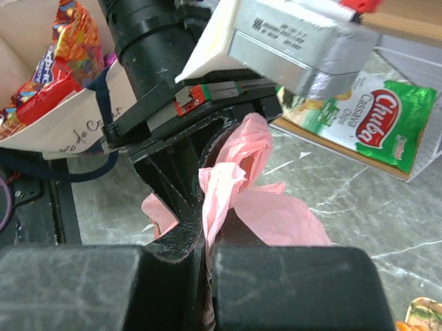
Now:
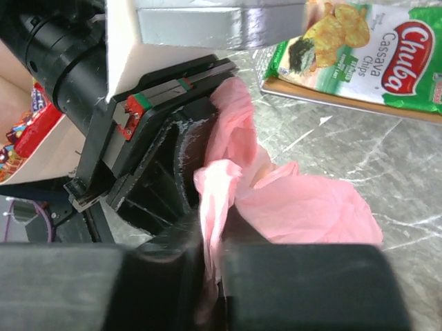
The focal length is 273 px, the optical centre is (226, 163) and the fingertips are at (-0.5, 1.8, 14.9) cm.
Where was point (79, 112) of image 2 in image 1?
[140, 73]
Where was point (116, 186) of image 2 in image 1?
[144, 143]
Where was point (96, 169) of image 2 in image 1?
[136, 126]
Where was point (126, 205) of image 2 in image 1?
[143, 161]
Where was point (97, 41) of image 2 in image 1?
[177, 21]
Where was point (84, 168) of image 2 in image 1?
[126, 120]
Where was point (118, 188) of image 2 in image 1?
[145, 146]
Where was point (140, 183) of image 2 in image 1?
[166, 149]
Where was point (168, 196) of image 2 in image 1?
[183, 166]
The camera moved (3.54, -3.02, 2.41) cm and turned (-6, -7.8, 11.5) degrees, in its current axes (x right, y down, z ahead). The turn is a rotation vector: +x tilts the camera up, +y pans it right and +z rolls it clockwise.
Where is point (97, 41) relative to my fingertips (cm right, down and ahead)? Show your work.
Same point in image 1: (177, 21)
Lens distortion: small
Without the rotation = (177, 21) rotated by (6, 7.8, -11.5) degrees = (182, -4)
Parallax in x = 182 - 97 = 85 px
Pixels from centre = 182 - 226 = -44 px
Depth = (focal length * move right - pixels from centre * move ahead) / parallax = (273 * 3.54 - (-44) * 2.41) / 85 = (966.42 - (-106.04)) / 85 = 1072.46 / 85 = 12.6 cm
Right of the camera = (x - centre x) * depth / focal length = (97 - 226) * 12.6 / 273 = -6.0 cm
Down from the camera = (y - centre y) * depth / focal length = (41 - 163) * 12.6 / 273 = -5.6 cm
Offset = (right, down, depth) - fingertips = (-6.0, -5.6, 12.6) - (-0.5, 1.8, 14.9) = (-5.5, -7.4, -2.3) cm
Would the fingertips close on that exact spot? no
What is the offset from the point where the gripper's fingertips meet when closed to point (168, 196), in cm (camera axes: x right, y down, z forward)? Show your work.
Same point in image 1: (183, 166)
Lens distortion: small
Without the rotation = (183, 166) rotated by (6, 7.8, -11.5) degrees = (219, 142)
Parallax in y = 142 - 196 = -54 px
Pixels from centre = 142 - 163 = -21 px
Depth = (focal length * move down - pixels from centre * move ahead) / parallax = (273 * (-3.02) - (-21) * 2.41) / (-54) = (-824.46 - (-50.61)) / (-54) = -773.85 / (-54) = 14.3 cm
Right of the camera = (x - centre x) * depth / focal length = (168 - 226) * 14.3 / 273 = -3.0 cm
Down from the camera = (y - centre y) * depth / focal length = (196 - 163) * 14.3 / 273 = 1.7 cm
Offset = (right, down, depth) - fingertips = (-3.0, 1.7, 14.3) - (-0.5, 1.8, 14.9) = (-2.5, -0.1, -0.6) cm
Would the fingertips close on that exact spot? maybe
